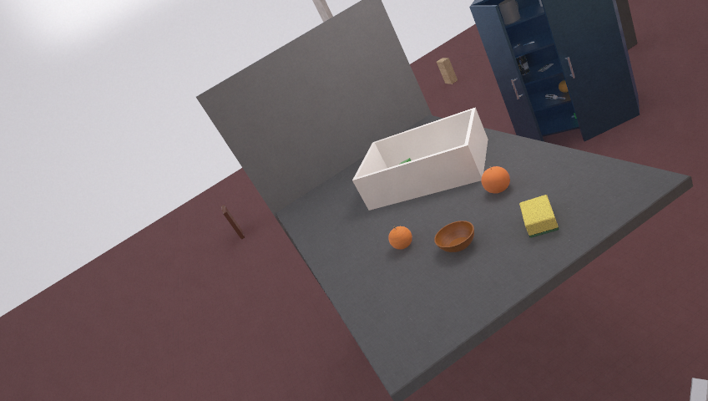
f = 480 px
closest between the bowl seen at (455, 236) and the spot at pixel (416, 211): bowl seen at (455, 236)
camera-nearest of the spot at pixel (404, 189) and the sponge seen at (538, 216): sponge seen at (538, 216)
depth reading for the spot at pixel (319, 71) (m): 1.8
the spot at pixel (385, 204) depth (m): 1.5
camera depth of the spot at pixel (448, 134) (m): 1.6
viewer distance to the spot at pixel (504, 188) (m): 1.3
